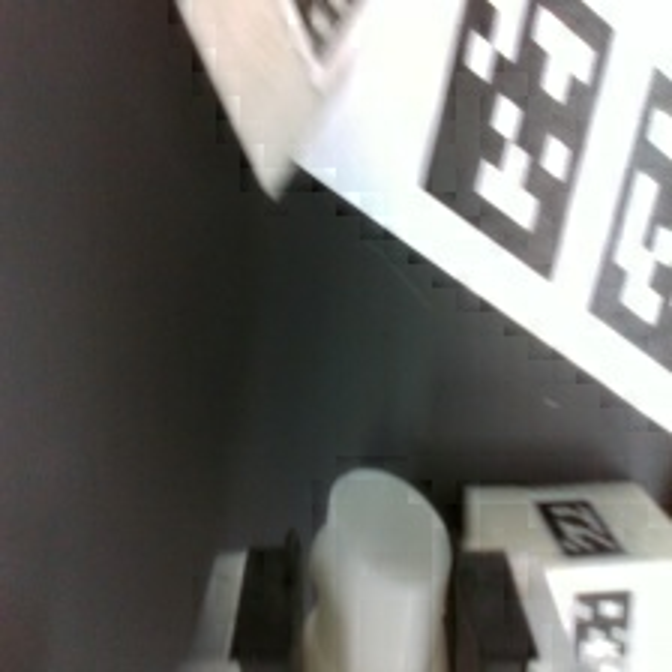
Is point (115, 130) nearer than 10 inches to the camera or not? (yes/no)
Yes
depth from camera for point (1, 304)
Around 5.7 inches
How far is point (487, 403) to point (499, 358)?
Around 0.4 inches
Tell me how far into the scene point (487, 403) sits, measured from the camera.
Around 6.4 inches
I'd like the distance from the camera to point (220, 346).
Around 6.0 inches
Is the gap between the camera and point (370, 112) smaller than 4 inches? (yes/no)
No
